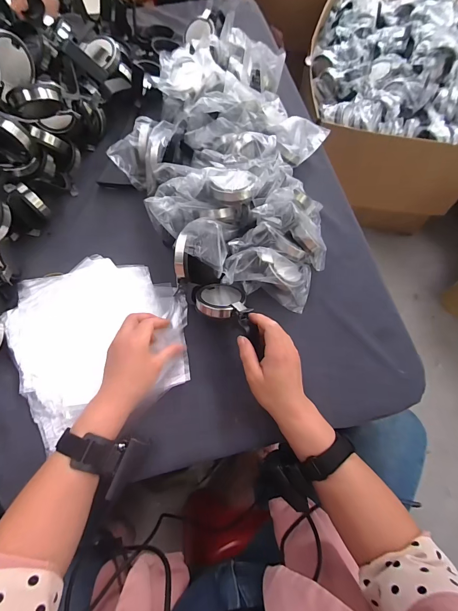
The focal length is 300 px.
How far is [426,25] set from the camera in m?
0.74

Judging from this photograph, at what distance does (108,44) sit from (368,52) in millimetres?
650

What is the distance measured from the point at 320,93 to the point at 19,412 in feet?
3.07

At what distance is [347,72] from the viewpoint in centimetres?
73.1

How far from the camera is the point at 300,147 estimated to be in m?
0.52

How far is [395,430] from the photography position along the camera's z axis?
512 mm

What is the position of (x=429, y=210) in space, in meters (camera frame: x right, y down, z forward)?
(0.605, -0.285, 0.915)

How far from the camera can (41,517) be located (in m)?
0.29

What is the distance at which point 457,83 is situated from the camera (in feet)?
2.40

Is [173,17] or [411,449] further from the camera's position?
[173,17]

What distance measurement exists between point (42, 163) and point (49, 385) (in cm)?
32.8

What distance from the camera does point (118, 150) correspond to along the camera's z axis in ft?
1.54

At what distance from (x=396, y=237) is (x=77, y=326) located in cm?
104.8

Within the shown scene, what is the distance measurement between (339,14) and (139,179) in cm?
84.0

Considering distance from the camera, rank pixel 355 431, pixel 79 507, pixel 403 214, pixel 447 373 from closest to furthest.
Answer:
pixel 79 507 → pixel 355 431 → pixel 447 373 → pixel 403 214

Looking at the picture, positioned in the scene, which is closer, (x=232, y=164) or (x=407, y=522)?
(x=407, y=522)

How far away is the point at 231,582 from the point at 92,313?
394 millimetres

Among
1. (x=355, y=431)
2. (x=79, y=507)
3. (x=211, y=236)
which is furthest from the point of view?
(x=355, y=431)

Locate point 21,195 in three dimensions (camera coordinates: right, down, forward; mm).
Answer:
(-299, -158, 438)

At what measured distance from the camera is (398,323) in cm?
45.1

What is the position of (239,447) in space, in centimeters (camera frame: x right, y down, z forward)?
(1.4, 18.5, 39.7)

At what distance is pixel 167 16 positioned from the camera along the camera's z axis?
2.242ft

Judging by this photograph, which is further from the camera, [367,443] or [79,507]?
[367,443]
